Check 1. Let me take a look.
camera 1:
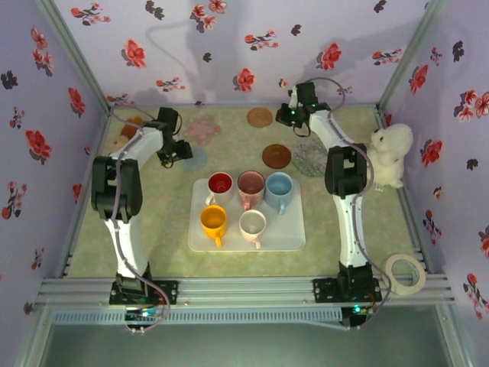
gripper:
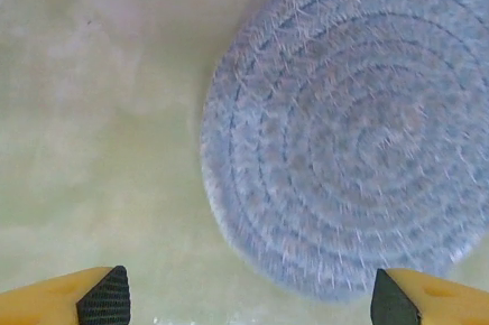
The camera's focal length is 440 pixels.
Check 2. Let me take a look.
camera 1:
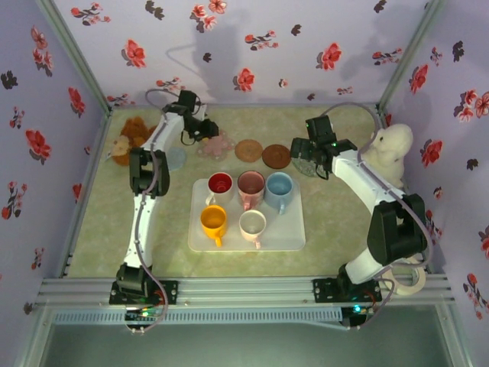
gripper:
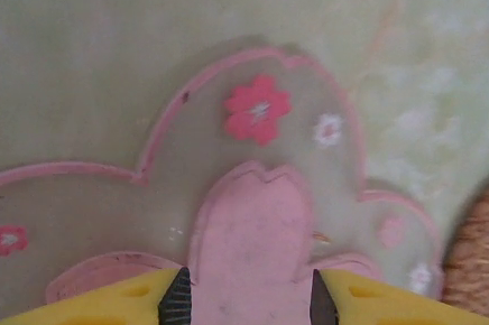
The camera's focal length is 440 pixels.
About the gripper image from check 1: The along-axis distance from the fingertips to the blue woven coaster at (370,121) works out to 48 millimeters.
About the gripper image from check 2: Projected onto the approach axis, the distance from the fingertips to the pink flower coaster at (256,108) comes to 33 millimeters.
